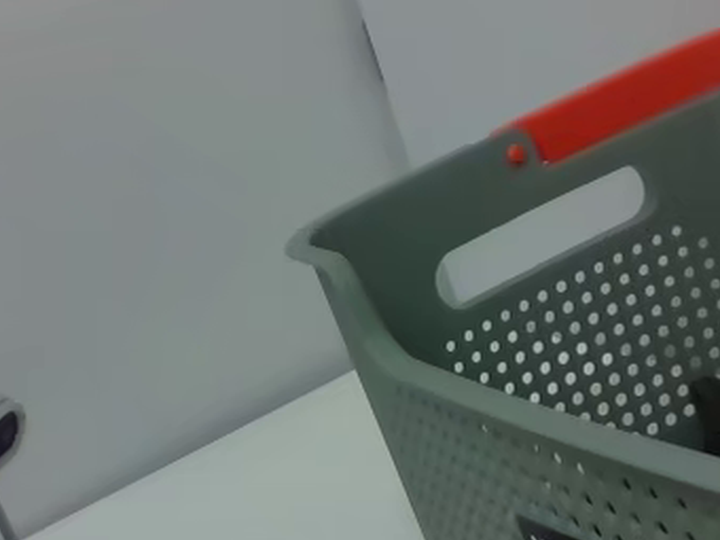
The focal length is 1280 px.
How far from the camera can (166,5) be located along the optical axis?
0.869 metres

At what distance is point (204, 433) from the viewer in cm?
92.4

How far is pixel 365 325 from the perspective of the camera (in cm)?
45.5

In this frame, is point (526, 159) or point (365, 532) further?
point (365, 532)

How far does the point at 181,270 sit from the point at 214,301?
0.035 m

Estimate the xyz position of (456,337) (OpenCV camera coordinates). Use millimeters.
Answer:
(42, 30, 562)

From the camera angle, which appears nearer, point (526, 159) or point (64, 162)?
point (526, 159)

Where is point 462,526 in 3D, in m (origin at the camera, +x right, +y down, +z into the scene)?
(0.037, 0.093, 0.465)

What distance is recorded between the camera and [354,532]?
0.693 m

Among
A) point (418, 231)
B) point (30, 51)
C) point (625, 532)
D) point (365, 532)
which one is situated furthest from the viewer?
point (30, 51)

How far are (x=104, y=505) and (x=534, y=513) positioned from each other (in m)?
0.517

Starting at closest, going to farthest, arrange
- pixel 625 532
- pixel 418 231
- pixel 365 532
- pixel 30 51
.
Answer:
pixel 625 532 < pixel 418 231 < pixel 365 532 < pixel 30 51

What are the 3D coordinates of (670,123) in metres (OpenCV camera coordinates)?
(0.136, -0.064, 0.586)

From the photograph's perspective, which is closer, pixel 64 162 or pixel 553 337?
pixel 553 337

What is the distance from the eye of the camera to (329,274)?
1.502ft

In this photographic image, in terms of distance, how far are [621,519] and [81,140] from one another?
1.940 feet

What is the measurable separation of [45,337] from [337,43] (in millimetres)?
293

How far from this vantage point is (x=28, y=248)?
33.70 inches

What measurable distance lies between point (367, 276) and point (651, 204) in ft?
0.474

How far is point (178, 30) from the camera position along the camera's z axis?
875 mm

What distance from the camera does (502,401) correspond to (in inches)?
14.96

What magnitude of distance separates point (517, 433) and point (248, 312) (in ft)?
1.865

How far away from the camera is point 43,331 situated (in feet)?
2.847
